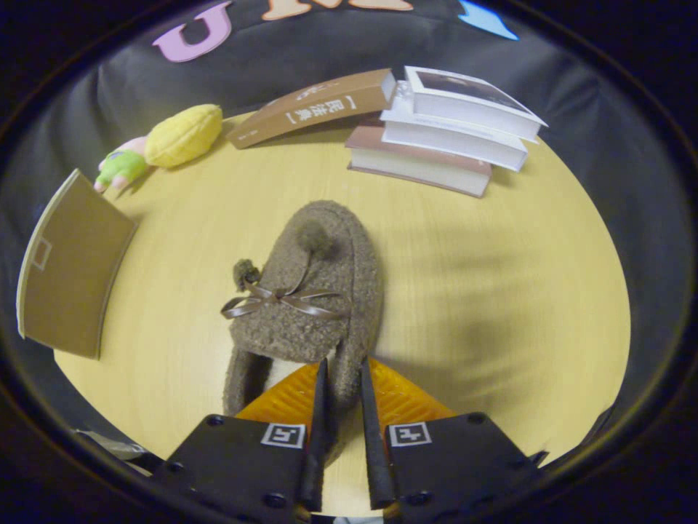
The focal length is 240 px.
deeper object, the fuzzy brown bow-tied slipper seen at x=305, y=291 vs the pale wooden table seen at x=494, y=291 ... pale wooden table
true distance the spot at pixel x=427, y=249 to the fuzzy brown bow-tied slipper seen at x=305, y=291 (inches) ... 5
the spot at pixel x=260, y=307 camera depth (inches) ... 5
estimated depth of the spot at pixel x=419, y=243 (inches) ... 9
